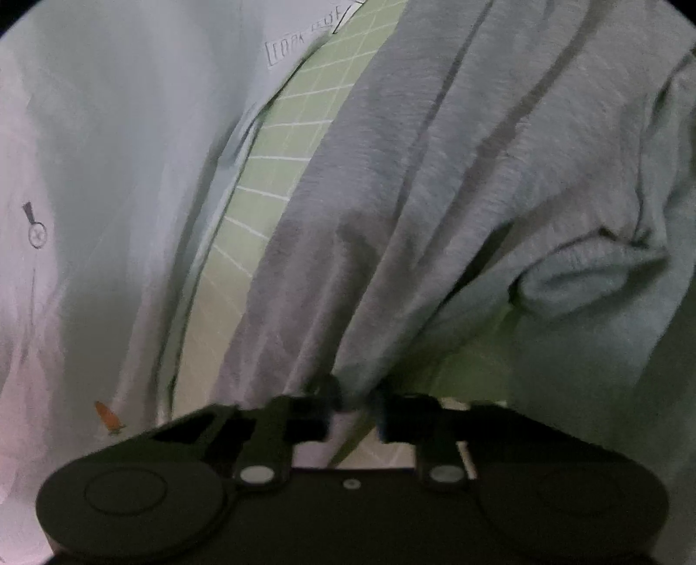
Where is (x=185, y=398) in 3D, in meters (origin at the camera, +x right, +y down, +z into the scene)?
(-0.208, 0.116, 0.348)

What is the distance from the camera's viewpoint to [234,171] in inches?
13.74

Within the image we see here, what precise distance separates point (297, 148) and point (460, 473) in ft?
0.884

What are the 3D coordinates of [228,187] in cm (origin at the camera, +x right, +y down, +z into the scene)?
(-15.2, -13.8, 35.0)

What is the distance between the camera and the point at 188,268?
398mm

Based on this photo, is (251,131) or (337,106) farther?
(251,131)

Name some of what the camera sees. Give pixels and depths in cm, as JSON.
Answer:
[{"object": "white sheet", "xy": [109, 173], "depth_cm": 27.6}, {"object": "grey garment", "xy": [435, 195], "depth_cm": 12.2}]

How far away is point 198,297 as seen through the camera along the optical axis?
357 millimetres

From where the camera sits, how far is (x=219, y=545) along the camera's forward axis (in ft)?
0.119

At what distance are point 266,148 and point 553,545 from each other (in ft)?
1.153

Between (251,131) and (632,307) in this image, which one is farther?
(251,131)

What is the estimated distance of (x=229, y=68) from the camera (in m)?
0.296

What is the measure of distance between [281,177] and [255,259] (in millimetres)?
75

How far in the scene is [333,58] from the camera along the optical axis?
25.1 cm

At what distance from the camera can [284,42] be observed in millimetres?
283

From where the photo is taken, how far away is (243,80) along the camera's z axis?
12.31 inches

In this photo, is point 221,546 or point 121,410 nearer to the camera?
point 221,546

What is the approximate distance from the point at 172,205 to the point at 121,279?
0.382ft
